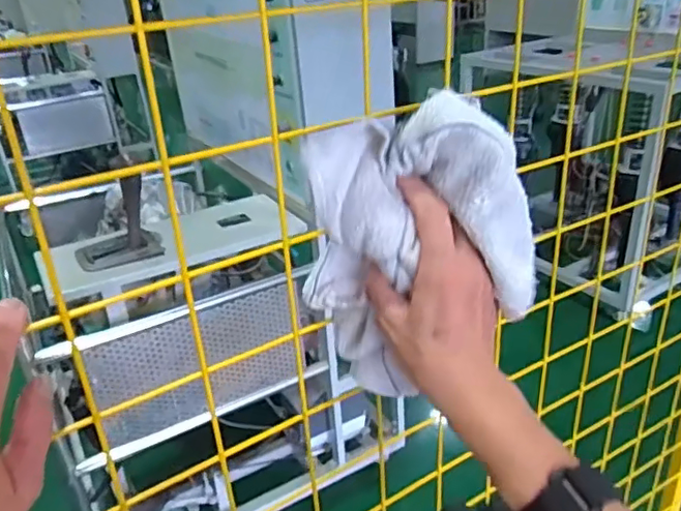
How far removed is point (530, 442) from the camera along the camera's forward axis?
333 mm

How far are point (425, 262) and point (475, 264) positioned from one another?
32mm

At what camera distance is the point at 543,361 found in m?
0.603

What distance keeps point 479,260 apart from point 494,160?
0.201ft

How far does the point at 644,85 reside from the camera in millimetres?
2199

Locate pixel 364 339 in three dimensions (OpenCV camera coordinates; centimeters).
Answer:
(1.7, 5.7, 40.8)

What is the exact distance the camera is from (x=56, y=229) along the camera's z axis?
2086 mm

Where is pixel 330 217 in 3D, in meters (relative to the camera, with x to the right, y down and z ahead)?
(-0.006, -0.024, 0.379)

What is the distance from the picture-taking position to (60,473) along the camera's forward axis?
129.8 cm

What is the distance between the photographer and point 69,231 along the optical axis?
2.129 m

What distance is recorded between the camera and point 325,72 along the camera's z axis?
4.231 feet

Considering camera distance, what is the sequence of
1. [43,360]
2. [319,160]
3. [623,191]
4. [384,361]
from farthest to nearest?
1. [623,191]
2. [43,360]
3. [384,361]
4. [319,160]

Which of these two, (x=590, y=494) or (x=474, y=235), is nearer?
(x=590, y=494)

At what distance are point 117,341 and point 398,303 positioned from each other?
1021mm

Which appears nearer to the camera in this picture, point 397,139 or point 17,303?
point 17,303

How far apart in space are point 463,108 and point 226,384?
1260mm

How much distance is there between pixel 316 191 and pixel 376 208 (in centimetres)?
3.8

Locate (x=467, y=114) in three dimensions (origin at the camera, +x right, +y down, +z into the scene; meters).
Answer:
(0.075, -0.084, 0.357)

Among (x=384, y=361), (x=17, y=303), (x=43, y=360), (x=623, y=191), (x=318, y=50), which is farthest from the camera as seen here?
(x=623, y=191)

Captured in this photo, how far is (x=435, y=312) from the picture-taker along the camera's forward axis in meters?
0.362

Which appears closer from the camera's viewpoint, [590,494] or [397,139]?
[590,494]

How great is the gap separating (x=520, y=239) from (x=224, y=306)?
105.6 cm

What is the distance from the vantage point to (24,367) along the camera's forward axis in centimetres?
114.6
